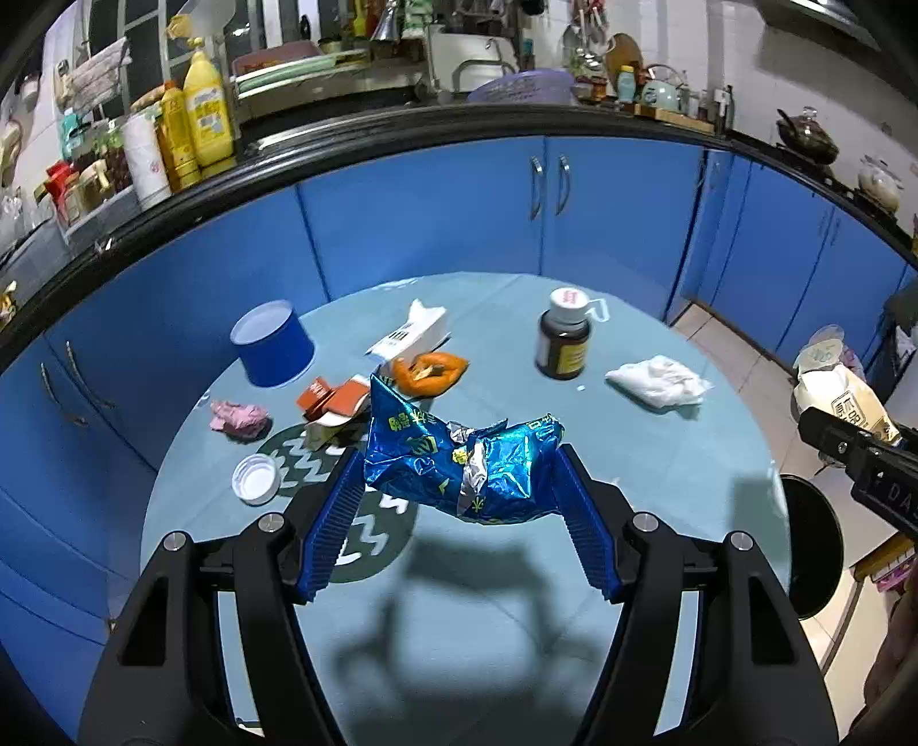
In the picture, would the blue cup be moved right or left to get to the blue foil wrapper?
Right.
Tell me the move, in the camera's own directions (left/right, up/down, forward/back), that brings the blue foil wrapper at (492, 475) to where the bottle at (562, 325) is.
7 centimetres to the right; 7 centimetres up; 16 centimetres forward.
Can you confirm whether the bottle is narrower than 9 centimetres?
Yes.
Relative to where the blue cup is, is the blue foil wrapper farther from the lens or closer to it?
Closer.
The blue foil wrapper remains still. In the picture, must the blue cup travel down or up to get to it?
Down.
